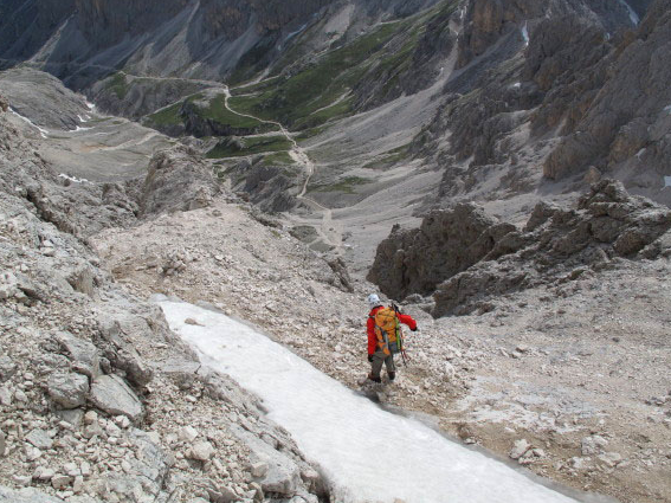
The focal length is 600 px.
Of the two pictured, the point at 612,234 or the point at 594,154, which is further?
the point at 594,154

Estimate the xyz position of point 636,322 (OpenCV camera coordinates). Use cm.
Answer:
(951, 224, 1926)

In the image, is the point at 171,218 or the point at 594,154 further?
the point at 594,154

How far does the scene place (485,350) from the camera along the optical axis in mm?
17901

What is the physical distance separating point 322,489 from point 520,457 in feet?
15.8

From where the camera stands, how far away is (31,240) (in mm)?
10860

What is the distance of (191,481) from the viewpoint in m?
8.04

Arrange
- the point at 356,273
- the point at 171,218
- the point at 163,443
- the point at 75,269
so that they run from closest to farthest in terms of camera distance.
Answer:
the point at 163,443
the point at 75,269
the point at 171,218
the point at 356,273

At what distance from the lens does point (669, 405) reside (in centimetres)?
1384

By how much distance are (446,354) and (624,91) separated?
62.3 metres

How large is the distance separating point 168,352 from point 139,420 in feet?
8.87

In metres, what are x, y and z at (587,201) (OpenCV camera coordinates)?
(11.93, -2.36, 28.67)

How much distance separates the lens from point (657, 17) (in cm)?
7146

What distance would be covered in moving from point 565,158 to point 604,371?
56369 mm

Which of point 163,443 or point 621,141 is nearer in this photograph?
point 163,443

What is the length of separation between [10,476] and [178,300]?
1112 cm

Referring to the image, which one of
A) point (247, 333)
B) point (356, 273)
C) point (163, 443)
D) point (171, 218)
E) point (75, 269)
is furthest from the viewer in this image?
point (356, 273)

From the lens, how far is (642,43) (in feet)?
228

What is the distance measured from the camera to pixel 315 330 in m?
17.6

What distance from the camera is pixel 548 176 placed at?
227 feet

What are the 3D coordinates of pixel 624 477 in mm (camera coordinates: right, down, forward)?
(5575, 4364, 11805)

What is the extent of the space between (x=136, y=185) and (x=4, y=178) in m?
25.7

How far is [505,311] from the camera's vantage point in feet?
76.9
